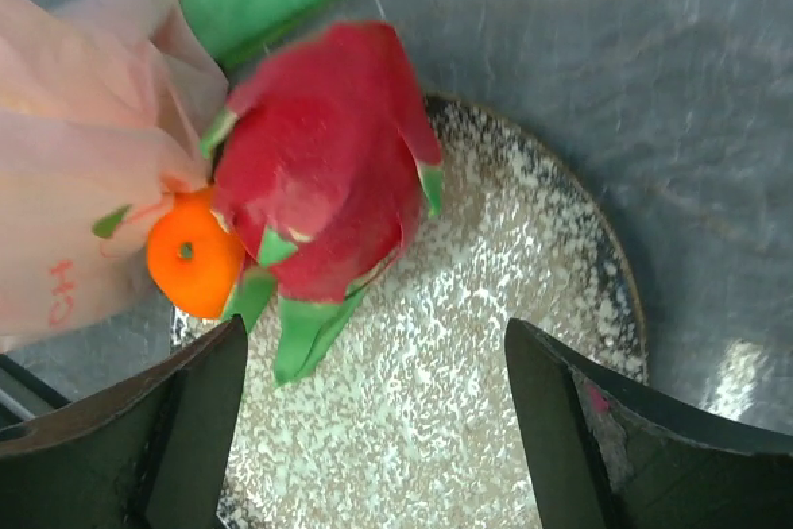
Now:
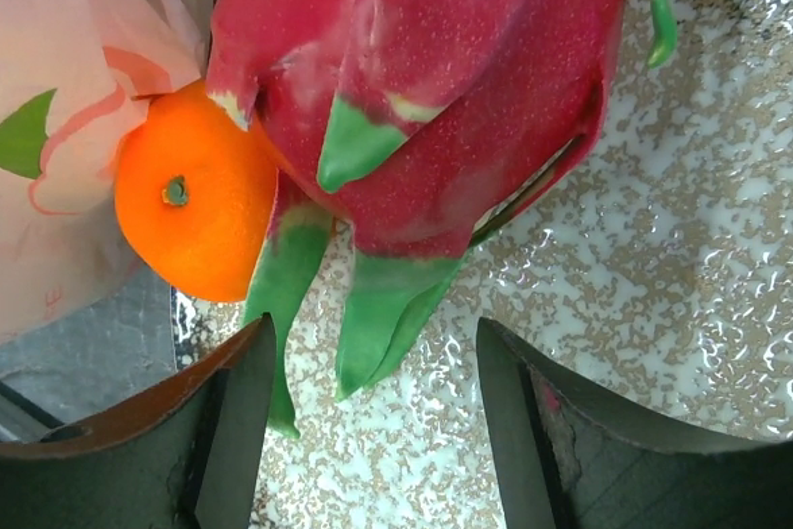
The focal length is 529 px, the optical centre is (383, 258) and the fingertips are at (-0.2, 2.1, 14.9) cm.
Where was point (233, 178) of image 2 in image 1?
[219, 247]
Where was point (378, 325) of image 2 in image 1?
[300, 342]
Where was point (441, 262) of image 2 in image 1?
[329, 305]
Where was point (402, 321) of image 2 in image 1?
[316, 340]
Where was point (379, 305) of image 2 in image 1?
[300, 329]
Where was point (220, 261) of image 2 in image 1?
[208, 293]
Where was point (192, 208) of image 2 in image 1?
[194, 261]
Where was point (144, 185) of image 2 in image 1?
[167, 245]
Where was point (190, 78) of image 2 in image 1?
[200, 187]
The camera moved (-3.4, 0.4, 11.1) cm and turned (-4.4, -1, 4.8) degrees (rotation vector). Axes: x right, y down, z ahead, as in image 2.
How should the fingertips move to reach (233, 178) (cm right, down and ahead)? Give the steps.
Same point in image 1: (219, 247)
Lens distortion: small
Corrected for the turn = (219, 247) rotated by (4.4, 1, -4.8) degrees = (226, 220)
Disparity in y = 220 - 178 = 42 px
Pixels from centre = 220 - 258 = -38 px
Depth = (focal length · move down - pixels from centre · move ahead) / disparity = (529 · 0.4 - (-38) · 11.1) / 42 = (211.6 - (-421.8)) / 42 = 633.4 / 42 = 15.1 cm
Right of the camera = (x - centre x) · depth / focal length = (233 - 383) · 15.1 / 529 = -4.3 cm
Down from the camera = (y - centre y) · depth / focal length = (178 - 258) · 15.1 / 529 = -2.3 cm
Offset = (right, down, depth) - fingertips = (-4.3, -2.3, 15.1) - (-0.2, 2.1, 14.9) = (-4.1, -4.4, 0.2) cm
Between the fingers? no
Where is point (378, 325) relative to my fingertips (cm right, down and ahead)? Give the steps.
Same point in image 1: (300, 342)
Lens distortion: small
Corrected for the turn = (300, 342) rotated by (4.4, 1, -4.8) degrees = (316, 307)
Disparity in x = 316 - 378 = -62 px
Pixels from centre = 316 - 383 = -67 px
Depth = (focal length · move right - pixels from centre · move ahead) / disparity = (529 · (-3.4) - (-67) · 11.1) / (-62) = (-1798.6 - (-743.7)) / (-62) = -1054.9 / (-62) = 17.0 cm
Right of the camera = (x - centre x) · depth / focal length = (378 - 383) · 17.0 / 529 = -0.2 cm
Down from the camera = (y - centre y) · depth / focal length = (325 - 258) · 17.0 / 529 = 2.2 cm
Offset = (right, down, depth) - fingertips = (-0.2, 2.2, 17.0) - (-0.2, 2.1, 14.9) = (0.0, 0.1, 2.1) cm
Between the fingers? maybe
